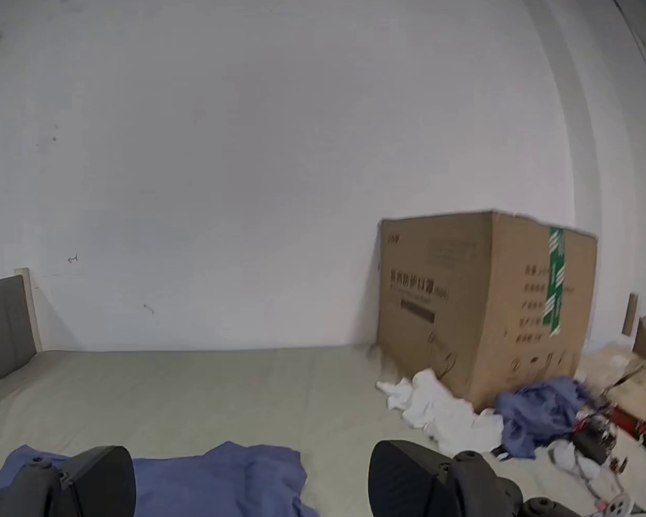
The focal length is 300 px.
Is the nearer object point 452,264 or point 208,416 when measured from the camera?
point 208,416

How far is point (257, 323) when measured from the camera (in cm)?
109.6

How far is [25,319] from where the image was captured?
77.6 centimetres

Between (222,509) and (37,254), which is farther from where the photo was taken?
(37,254)

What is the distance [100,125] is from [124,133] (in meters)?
0.13

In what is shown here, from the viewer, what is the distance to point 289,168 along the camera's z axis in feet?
3.57

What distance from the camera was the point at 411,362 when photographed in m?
0.90

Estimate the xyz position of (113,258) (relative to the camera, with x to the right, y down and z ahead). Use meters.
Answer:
(-0.797, -0.028, 0.955)

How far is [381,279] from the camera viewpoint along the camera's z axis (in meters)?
1.19

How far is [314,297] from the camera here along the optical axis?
1141mm

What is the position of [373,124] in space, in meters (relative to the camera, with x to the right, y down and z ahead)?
(0.221, -0.541, 1.147)

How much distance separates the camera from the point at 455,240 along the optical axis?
0.72 meters

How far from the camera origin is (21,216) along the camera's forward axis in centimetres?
83.1

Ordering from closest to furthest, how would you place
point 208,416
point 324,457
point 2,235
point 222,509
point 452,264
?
point 222,509, point 324,457, point 208,416, point 452,264, point 2,235

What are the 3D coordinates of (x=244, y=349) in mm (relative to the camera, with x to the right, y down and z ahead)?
(-301, 352, 1096)

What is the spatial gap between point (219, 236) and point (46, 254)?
0.78 metres

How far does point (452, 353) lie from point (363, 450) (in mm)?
344

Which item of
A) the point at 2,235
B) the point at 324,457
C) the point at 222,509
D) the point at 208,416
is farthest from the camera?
the point at 2,235

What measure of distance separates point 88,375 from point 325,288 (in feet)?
3.02

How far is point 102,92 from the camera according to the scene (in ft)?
2.93

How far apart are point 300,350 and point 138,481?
776mm

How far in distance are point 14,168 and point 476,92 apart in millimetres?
2165

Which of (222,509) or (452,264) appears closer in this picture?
(222,509)
